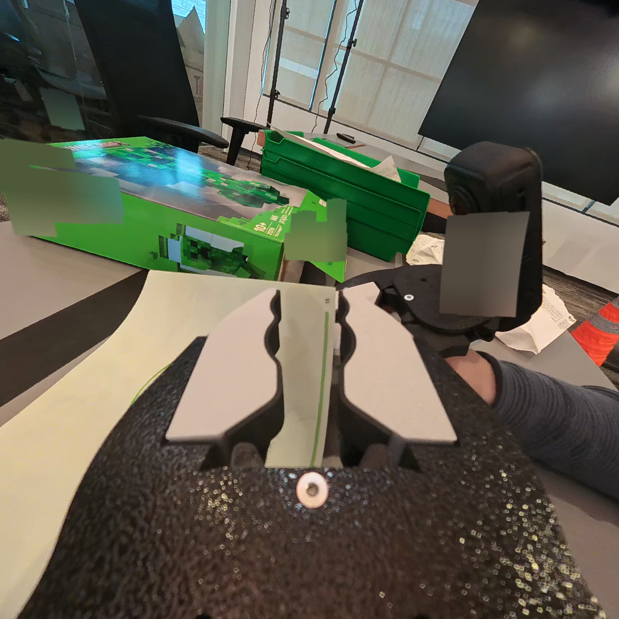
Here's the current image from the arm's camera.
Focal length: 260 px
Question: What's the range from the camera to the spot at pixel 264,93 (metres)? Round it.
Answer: approx. 3.5 m

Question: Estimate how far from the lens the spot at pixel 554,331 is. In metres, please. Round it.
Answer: approx. 0.4 m

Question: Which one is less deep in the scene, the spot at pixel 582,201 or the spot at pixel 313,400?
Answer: the spot at pixel 313,400

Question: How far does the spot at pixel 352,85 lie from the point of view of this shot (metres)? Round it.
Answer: approx. 3.3 m

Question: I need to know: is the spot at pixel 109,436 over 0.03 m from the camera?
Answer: yes

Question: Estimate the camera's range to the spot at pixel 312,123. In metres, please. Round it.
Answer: approx. 3.6 m

